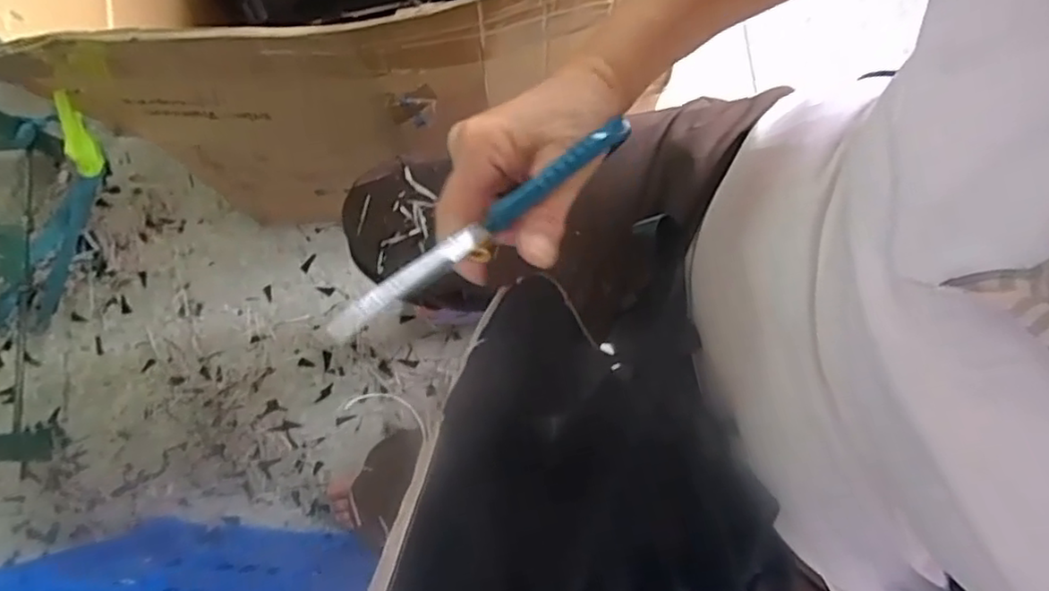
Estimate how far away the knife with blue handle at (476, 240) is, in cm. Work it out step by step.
Opposite edges: (328, 337), (630, 124)
Physical size ≈ 16.4 cm
Size in pixels = √((630 - 328)² + (337 - 124)²) = 370 px
Focal length ≈ 640 px
Distance from the camera = focal length · physical size / size in pixels = 640 · 16.4 / 370 = 28.4 cm
